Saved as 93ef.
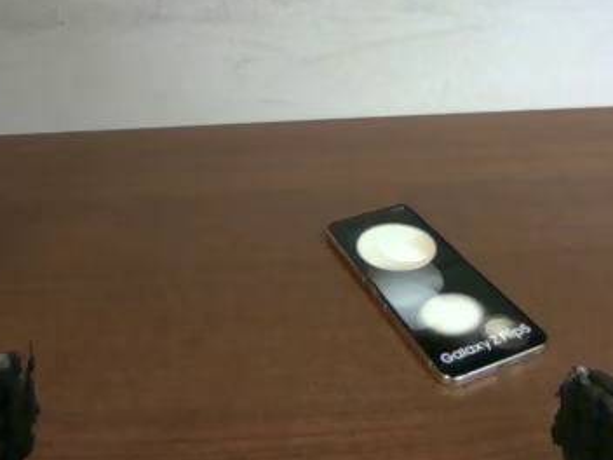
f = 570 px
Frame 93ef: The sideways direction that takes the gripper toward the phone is right.
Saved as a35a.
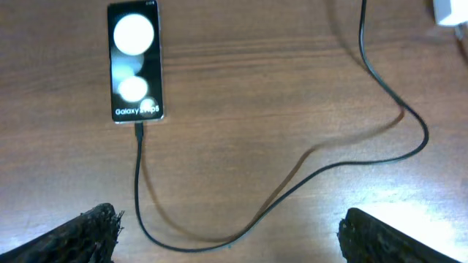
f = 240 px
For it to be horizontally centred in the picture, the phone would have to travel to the right.
